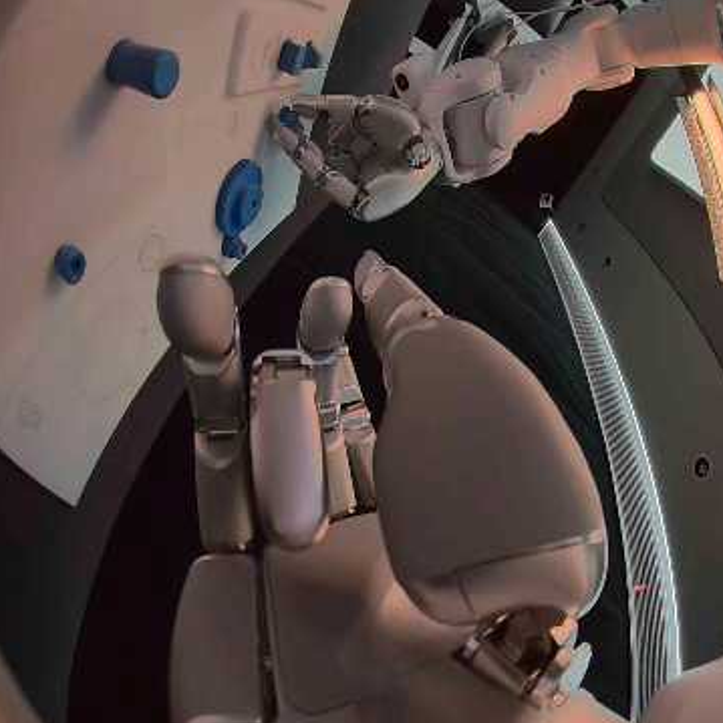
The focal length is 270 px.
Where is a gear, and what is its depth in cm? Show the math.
Pixel: (238, 198)
Endpoints: (227, 236), (252, 163)
Apparent span = sqrt((252 - 227)^2 + (236 - 163)^2) = 77 px
Physical span: about 5.9 cm
Depth = focal length * physical span / apparent span = 270 * 5.9 / 77 = 20.7 cm
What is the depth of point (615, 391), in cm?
154.8
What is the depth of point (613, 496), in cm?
123.1
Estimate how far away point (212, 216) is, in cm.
19.4
